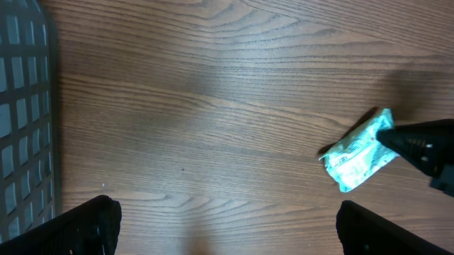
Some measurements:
Operator: side-to-side offset of the teal packet at [358, 155] from fingertips
In inches, please.
Robot: It's 7.9 in to the right.
Operator: side-to-side offset of the dark grid basket at [30, 200] from fingertips
In inches, please.
Robot: It's 8.0 in to the left.
Operator: Forward gap along the approach axis between gripper tips and the dark grid basket at [30, 200] in inches?
Robot: Still 4.2 in.
Operator: So how far away from us is the teal packet at [358, 155] in this picture in inches?
Robot: The camera is 13.8 in from the teal packet at [358, 155].
